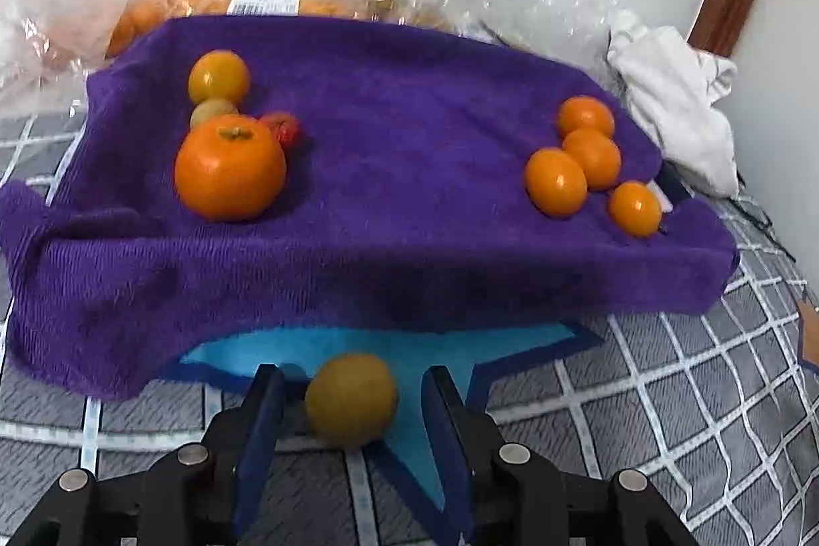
Someone sees this photo directly on a screen. Which half, right or left, should they look at to find the large tangerine located at column 230, row 175?
Left
Which side of the photo, top or bottom, should a crop start from so that the large tangerine located at column 230, row 175 disappears before the yellowish citrus fruit located at column 352, row 399?
Top
